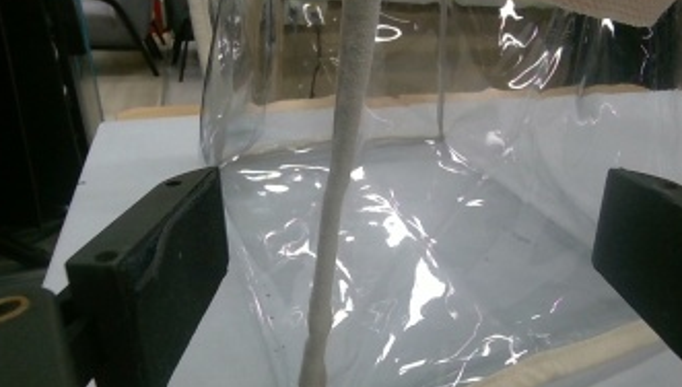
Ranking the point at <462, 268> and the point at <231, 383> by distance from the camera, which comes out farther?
point at <462, 268>
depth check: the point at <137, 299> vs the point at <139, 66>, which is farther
point at <139, 66>
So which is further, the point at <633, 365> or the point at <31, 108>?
point at <31, 108>
